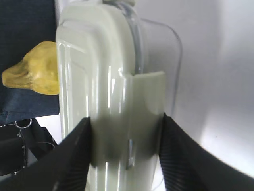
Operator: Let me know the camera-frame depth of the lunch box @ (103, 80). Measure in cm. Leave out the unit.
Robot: 9.9
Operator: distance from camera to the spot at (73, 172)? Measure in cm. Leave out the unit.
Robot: 7.4
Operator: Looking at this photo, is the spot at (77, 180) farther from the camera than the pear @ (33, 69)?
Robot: nope
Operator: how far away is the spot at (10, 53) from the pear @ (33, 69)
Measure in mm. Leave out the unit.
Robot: 70
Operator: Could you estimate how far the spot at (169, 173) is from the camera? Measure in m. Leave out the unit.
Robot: 0.096
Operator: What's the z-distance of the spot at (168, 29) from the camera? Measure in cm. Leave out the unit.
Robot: 13.7
